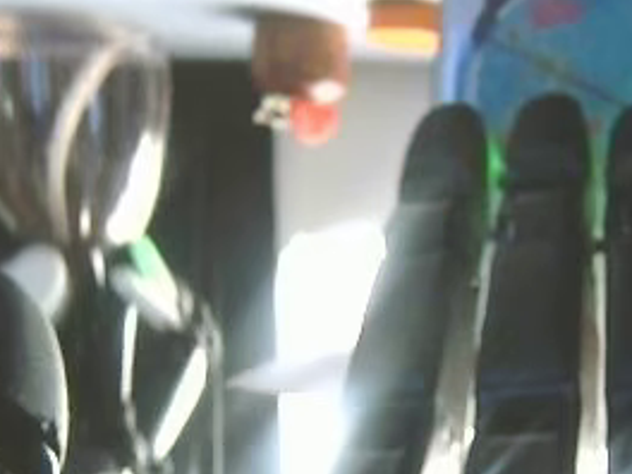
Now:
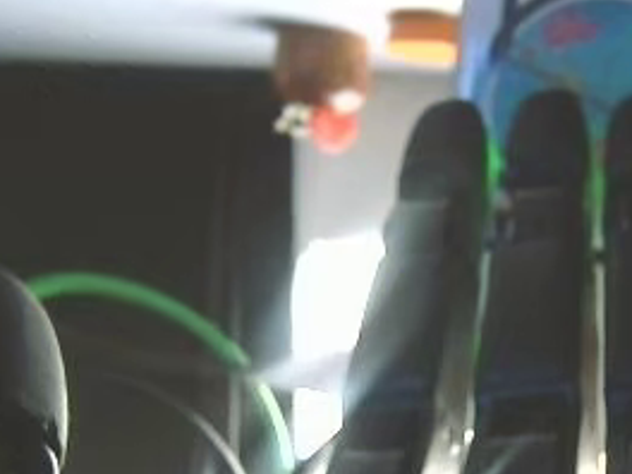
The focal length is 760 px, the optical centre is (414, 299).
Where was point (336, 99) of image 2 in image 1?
[316, 89]
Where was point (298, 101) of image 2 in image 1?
[277, 92]
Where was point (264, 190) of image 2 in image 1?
[245, 184]
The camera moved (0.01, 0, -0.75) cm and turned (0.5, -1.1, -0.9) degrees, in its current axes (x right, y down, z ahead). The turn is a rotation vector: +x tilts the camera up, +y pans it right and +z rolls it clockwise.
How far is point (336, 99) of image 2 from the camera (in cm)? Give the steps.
In image 1: (316, 89)
Lens distortion: small
Corrected for the turn = (316, 89) rotated by (-0.5, 1.1, 0.9) degrees = (334, 95)
Shift in y = 95 - 99 = -4 px, too small to triangulate
Estimated depth ≈ 49.7 cm
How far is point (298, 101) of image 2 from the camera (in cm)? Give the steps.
In image 1: (277, 92)
Lens distortion: small
Corrected for the turn = (277, 92) rotated by (-0.5, 1.1, 0.9) degrees = (296, 98)
Shift in y = 98 - 101 = -3 px, too small to triangulate
Estimated depth ≈ 49.9 cm
